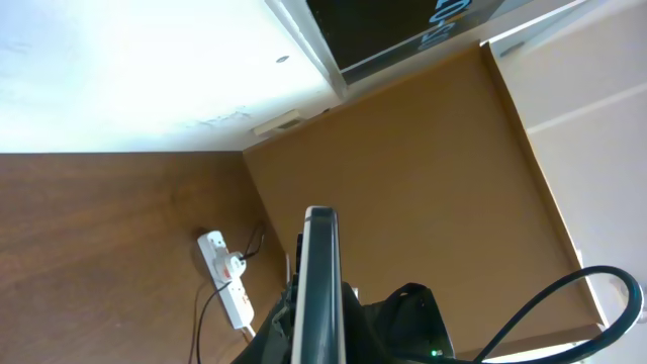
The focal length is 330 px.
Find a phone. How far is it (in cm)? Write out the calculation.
Location: (318, 278)
Edges: (297, 285), (341, 285)
Span in pixels = 341 - 297 = 44 px
Actual span ≈ 1.0 cm
Depth = focal length × actual span / span in pixels = 330 × 1.0 / 44 = 7.5 cm
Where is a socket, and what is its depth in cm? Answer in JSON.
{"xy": [227, 288], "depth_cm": 66.3}
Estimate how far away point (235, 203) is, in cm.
88.8
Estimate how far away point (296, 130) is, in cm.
102.7
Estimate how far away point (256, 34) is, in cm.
35.4
